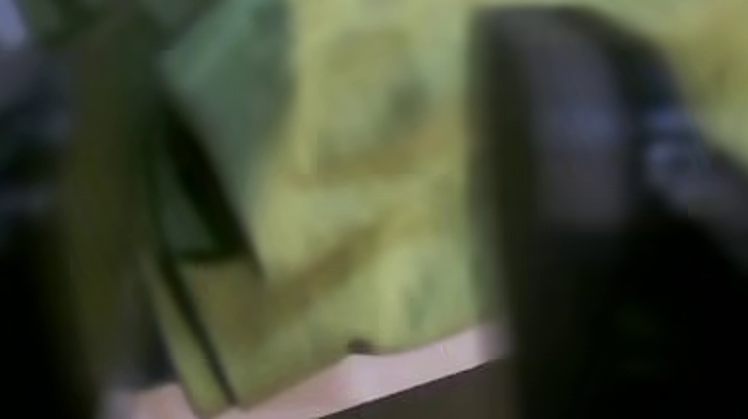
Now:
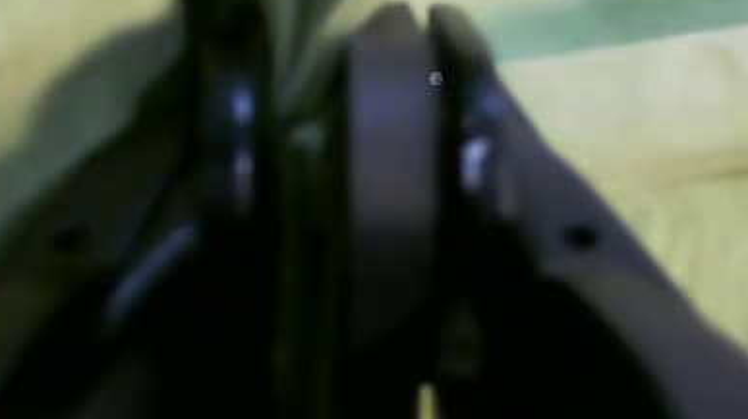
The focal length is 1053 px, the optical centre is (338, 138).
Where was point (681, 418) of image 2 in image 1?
on the gripper
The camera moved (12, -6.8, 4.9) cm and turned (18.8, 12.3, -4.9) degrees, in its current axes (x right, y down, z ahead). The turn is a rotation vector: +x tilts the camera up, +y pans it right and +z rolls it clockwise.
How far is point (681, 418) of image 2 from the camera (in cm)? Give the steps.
Match in image 1: it moves with the camera, so can't triangulate
Estimated depth ≈ 6.5 cm
